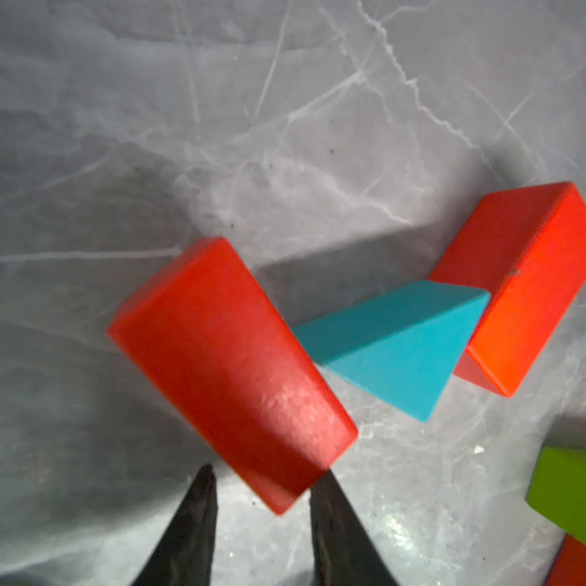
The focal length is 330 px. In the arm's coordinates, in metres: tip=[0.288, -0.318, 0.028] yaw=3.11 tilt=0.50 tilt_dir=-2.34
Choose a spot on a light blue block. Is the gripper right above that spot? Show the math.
Light blue block: at (394, 343)
Where the gripper would land: (259, 451)
Error right in the image: about 0.027 m
Error up in the image: about 0.040 m
Image right, in the arm's axes = (cos(yaw), sin(yaw)) = (cos(3.11), sin(3.11)) = (-1.000, 0.032)
Image up, in the arm's axes = (-sin(yaw), cos(yaw)) = (-0.032, -1.000)
Move = error right * image right + error up * image up = 0.027 * (-1.000, 0.032) + 0.040 * (-0.032, -1.000) = (-0.028, -0.039) m
Goal = tip + move = (0.288, -0.318) + (-0.028, -0.039) = (0.260, -0.357) m
Distance to move = sqrt((-0.028)^2 + (-0.039)^2) = 0.048 m
Lined up (within 0.02 m)? 0.048 >= 0.02, so no
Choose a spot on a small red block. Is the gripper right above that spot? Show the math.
Small red block: at (198, 328)
Where the gripper would land: (259, 451)
Error right in the image: about -0.022 m
Error up in the image: about 0.046 m
Image right, in the arm's axes = (cos(yaw), sin(yaw)) = (cos(3.11), sin(3.11)) = (-1.000, 0.032)
Image up, in the arm's axes = (-sin(yaw), cos(yaw)) = (-0.032, -1.000)
Move = error right * image right + error up * image up = -0.022 * (-1.000, 0.032) + 0.046 * (-0.032, -1.000) = (0.021, -0.047) m
Goal = tip + move = (0.288, -0.318) + (0.021, -0.047) = (0.309, -0.365) m
Distance to move = sqrt(0.021^2 + (-0.047)^2) = 0.051 m
Lined up (within 0.02 m)? 0.051 >= 0.02, so no
